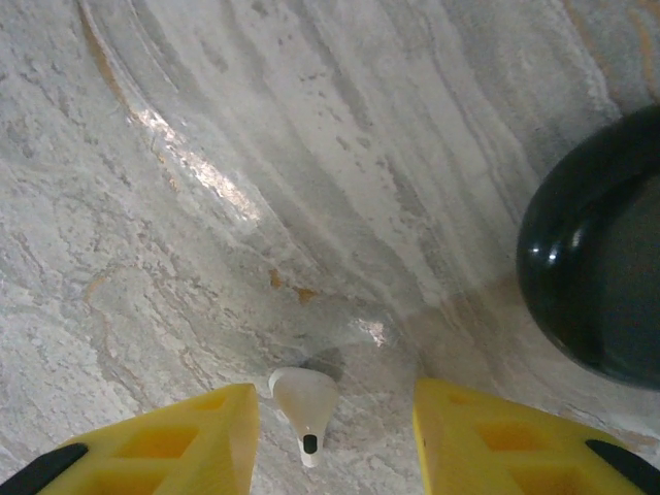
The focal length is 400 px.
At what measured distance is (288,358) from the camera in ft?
0.329

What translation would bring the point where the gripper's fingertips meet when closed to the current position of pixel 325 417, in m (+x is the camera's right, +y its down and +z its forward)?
(-0.002, 0.005, 0.002)

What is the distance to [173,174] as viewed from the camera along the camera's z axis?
8.6 cm

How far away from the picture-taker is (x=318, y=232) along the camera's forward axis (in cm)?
8.6

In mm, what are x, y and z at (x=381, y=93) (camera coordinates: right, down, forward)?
(9, -28, 74)

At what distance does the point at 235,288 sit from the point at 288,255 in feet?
0.053

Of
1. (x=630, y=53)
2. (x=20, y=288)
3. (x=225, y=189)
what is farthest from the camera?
(x=20, y=288)

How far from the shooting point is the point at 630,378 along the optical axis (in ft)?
0.224

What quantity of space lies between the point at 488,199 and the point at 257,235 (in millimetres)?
48

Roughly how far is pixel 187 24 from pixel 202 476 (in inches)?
3.05

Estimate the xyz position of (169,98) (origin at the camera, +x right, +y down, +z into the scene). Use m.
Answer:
(-0.032, -0.030, 0.080)

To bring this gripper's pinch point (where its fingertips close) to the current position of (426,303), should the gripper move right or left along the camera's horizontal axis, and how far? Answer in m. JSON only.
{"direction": "right", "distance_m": 0.020}

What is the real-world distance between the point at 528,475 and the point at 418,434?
3.4 cm

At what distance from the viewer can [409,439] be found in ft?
0.342

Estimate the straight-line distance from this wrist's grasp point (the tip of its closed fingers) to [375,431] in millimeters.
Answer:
20

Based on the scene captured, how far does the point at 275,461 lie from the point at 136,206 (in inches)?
3.16

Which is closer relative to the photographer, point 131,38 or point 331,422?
point 131,38

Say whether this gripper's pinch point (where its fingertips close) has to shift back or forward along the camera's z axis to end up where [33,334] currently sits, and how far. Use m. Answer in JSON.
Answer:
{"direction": "forward", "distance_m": 0.019}

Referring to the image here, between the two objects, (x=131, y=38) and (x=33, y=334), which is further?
(x=33, y=334)

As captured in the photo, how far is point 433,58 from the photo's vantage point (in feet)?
0.230

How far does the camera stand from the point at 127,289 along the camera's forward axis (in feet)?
0.329

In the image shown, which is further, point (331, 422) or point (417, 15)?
point (331, 422)

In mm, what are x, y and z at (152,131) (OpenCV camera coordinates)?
(-37, -24, 84)

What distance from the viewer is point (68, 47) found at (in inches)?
3.14

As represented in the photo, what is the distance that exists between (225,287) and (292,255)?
1.9cm

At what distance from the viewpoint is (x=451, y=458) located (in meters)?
0.066

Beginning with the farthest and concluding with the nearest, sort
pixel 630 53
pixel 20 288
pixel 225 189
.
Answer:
pixel 20 288
pixel 225 189
pixel 630 53
